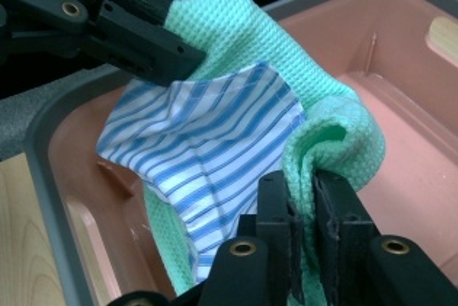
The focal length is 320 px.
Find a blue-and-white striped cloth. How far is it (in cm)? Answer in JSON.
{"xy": [197, 134], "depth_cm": 13.2}
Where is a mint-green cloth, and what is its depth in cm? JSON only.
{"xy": [335, 143], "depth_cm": 9.6}
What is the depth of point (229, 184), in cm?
12.5
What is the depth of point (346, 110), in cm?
9.7
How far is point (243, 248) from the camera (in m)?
0.07
